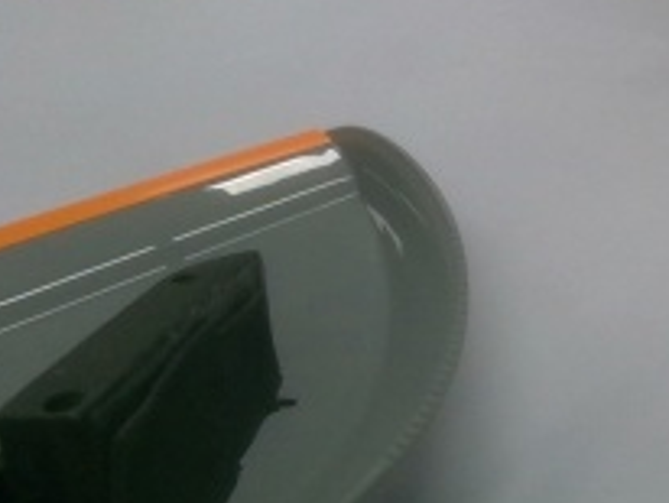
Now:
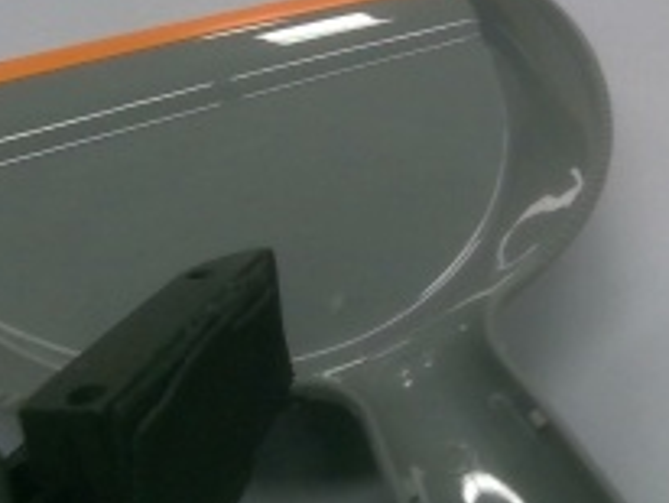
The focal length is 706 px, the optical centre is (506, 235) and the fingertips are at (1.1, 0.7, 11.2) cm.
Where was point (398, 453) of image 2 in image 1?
out of view
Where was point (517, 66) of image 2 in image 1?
[395, 222]
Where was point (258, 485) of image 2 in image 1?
out of view
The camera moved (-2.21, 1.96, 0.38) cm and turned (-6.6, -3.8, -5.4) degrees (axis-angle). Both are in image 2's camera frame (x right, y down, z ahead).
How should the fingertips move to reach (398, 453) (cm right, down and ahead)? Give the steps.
Match in image 1: out of view, so can't triangulate
Depth ~ 13.8 cm
Right of the camera = (x - centre x) * depth / focal length = (398 - 506) * 13.8 / 706 = -2.1 cm
Down from the camera = (y - centre y) * depth / focal length = (453 - 235) * 13.8 / 706 = 4.3 cm
From the fingertips = (right, down, depth) - fingertips = (-2.1, 4.3, 13.8) - (1.1, 0.7, 11.2) = (-3.2, 3.6, 2.6) cm
If I closed now, would that point be between the fingertips? no
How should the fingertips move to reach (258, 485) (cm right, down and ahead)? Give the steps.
Match in image 1: out of view, so can't triangulate
Depth ~ 13.2 cm
Right of the camera = (x - centre x) * depth / focal length = (258 - 506) * 13.2 / 706 = -4.6 cm
Down from the camera = (y - centre y) * depth / focal length = (485 - 235) * 13.2 / 706 = 4.7 cm
From the fingertips = (right, down, depth) - fingertips = (-4.6, 4.7, 13.2) - (1.1, 0.7, 11.2) = (-5.7, 4.0, 2.0) cm
If I closed now, would that point be between the fingertips? no
